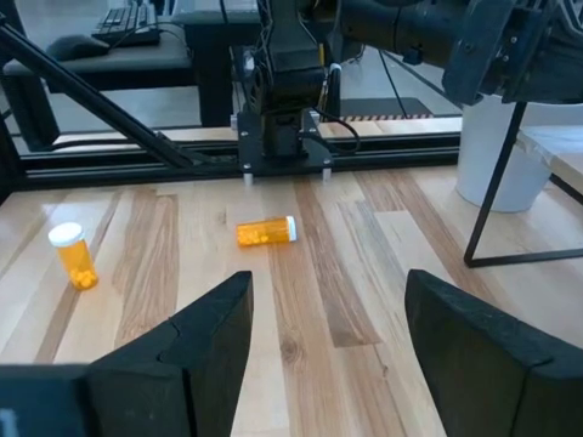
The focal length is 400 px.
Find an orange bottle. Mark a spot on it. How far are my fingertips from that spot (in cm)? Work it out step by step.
Where the fingertips would meet: pixel (332, 287), depth ~ 10.9 cm
Orange bottle: pixel (277, 230), depth ~ 41.8 cm
Forward = object depth - fingertip depth = 41.8 - 10.9 = 30.9 cm
Right of the fingertips ~ -2.8 cm
Down from the fingertips ~ -0.8 cm
Total distance = sqrt(forward**2 + right**2 + down**2) = sqrt(30.9**2 + (-2.8)**2 + (-0.8)**2) = 31.0 cm
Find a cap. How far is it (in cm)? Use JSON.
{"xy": [66, 234], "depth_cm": 33.6}
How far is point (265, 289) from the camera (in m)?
0.37
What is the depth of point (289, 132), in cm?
51.5
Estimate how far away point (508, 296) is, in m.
0.37
